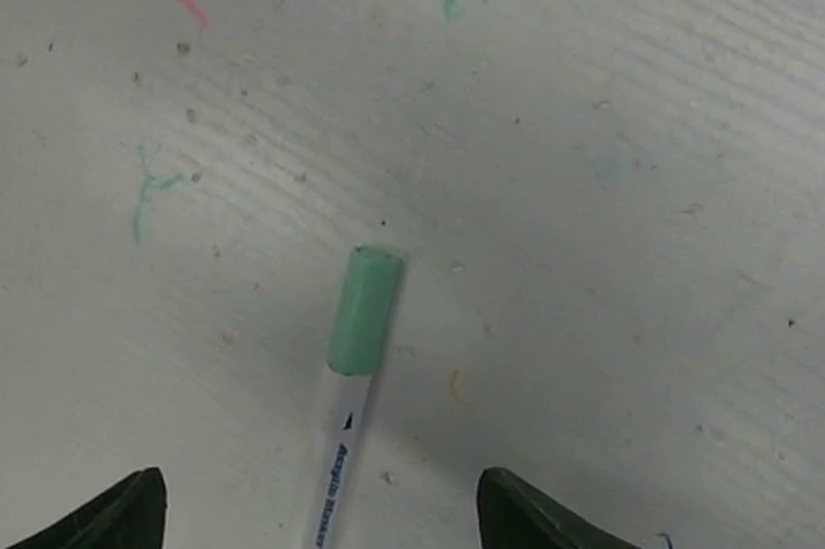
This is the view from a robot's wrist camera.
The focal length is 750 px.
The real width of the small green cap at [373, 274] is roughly 13mm.
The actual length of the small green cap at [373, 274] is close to 33mm.
